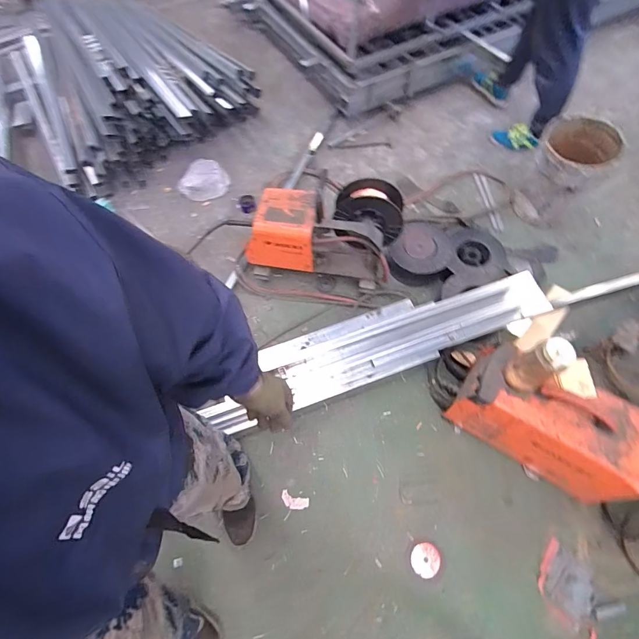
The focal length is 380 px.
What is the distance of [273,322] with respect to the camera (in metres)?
1.474

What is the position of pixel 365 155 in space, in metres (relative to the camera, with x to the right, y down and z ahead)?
(0.222, -0.797, 1.845)

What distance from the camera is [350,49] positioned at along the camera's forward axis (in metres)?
1.763

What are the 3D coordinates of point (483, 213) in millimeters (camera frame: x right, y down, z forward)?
(745, -483, 1723)

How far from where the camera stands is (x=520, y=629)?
1009 mm

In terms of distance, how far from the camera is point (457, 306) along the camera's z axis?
127.9 cm

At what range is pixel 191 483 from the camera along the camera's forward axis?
0.657 meters

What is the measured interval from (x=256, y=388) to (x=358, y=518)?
0.796m

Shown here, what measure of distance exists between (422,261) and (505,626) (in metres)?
1.149

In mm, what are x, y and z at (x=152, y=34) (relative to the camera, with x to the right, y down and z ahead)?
(-844, -1441, 1918)

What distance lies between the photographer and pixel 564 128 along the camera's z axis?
1.490m

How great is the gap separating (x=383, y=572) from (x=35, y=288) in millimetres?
1232

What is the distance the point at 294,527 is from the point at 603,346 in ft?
3.918

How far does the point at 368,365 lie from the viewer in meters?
1.236

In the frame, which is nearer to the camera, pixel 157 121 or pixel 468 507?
pixel 468 507

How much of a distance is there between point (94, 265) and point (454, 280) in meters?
1.365

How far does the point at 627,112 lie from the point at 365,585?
2.410 m

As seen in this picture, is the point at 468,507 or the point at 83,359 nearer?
the point at 83,359

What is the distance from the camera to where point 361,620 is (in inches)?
41.57

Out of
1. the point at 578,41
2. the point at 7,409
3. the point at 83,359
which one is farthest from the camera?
the point at 578,41

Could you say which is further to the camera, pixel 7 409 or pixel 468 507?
pixel 468 507

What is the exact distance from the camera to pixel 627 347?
1276mm

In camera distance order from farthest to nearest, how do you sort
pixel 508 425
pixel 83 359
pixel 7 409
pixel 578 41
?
1. pixel 578 41
2. pixel 508 425
3. pixel 83 359
4. pixel 7 409
